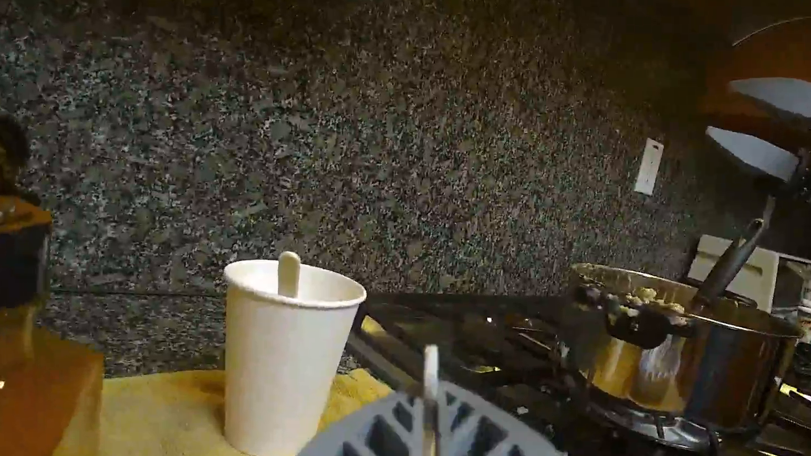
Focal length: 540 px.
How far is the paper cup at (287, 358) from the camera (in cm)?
31.9
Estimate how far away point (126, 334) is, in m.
0.452
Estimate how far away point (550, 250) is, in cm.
97.0
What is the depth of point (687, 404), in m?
0.393
